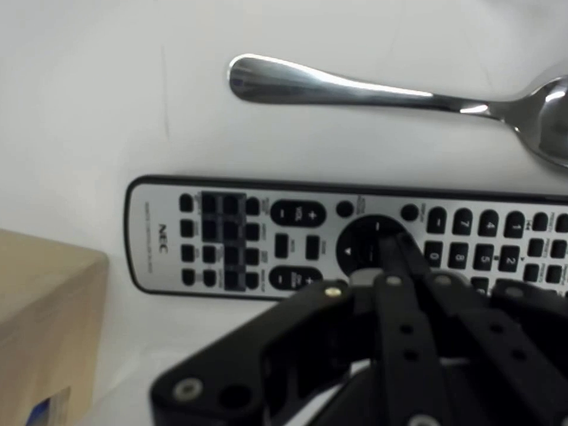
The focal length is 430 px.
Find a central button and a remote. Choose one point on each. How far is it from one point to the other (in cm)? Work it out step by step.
Central button: pixel (358, 255), depth: about 17.7 cm
Remote: pixel (234, 238), depth: about 17.9 cm
Difference across the image: about 5.1 cm
Depth difference = 17.9 - 17.7 = 0.2 cm
Straight-line distance = sqrt(difference across the image^2 + depth difference^2) = sqrt(5.1^2 + 0.2^2) = 5.1 cm
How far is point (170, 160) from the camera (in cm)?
18.7
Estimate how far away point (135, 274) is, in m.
0.188
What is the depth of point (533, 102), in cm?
17.2
